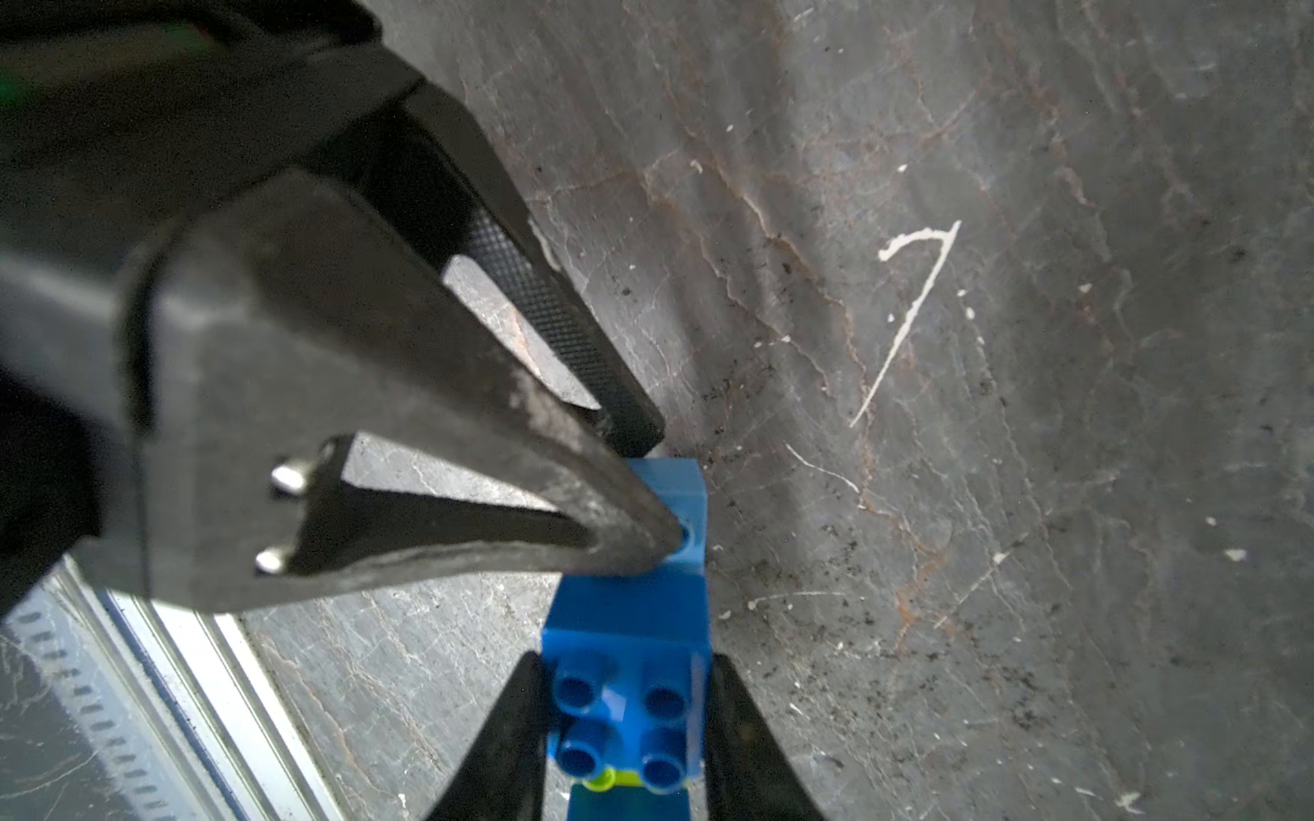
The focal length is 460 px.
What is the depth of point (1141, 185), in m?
0.14
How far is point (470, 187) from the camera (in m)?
0.08
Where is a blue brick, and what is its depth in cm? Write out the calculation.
Position in the image: (627, 634)
Opposite edges: (545, 625), (709, 625)
Size in the image = 709 - 545 = 164 px
Actual size ~ 3.1 cm
Depth = focal length * actual size / size in the image = 460 * 3.1 / 164 = 8.7 cm
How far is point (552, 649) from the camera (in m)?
0.09
